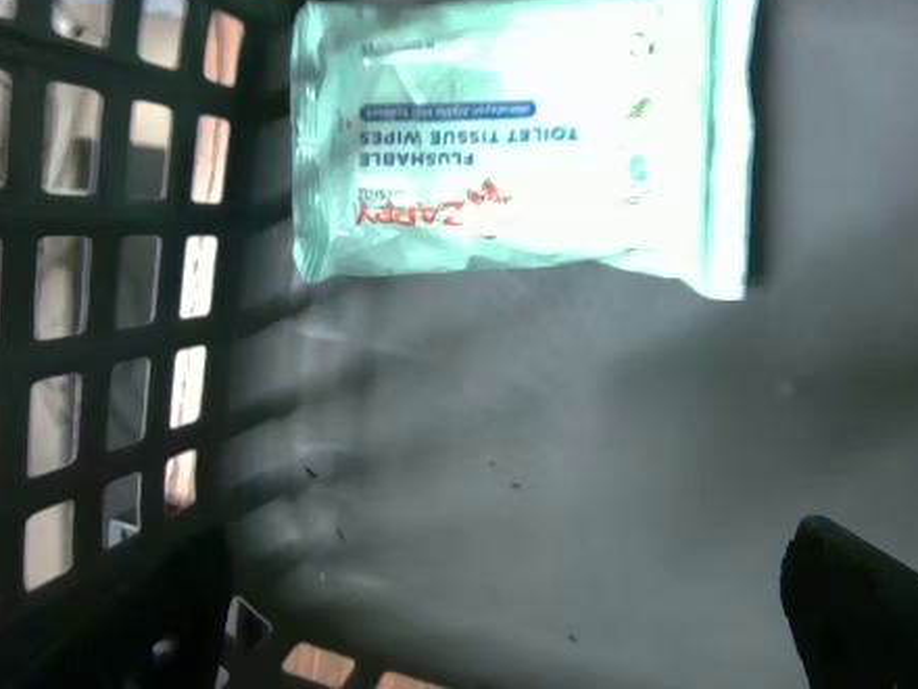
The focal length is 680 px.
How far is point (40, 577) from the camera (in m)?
0.171
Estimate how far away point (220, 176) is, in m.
0.203
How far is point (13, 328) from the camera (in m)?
0.152
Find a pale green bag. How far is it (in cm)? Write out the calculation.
Position in the image: (522, 132)
Edges: (292, 110), (751, 129)
Apparent span = √((751 − 292)² + (129 − 110)²) = 459 px
Real span ≈ 12.8 cm
Depth = focal length × real span / apparent span = 680 × 12.8 / 459 = 19.0 cm
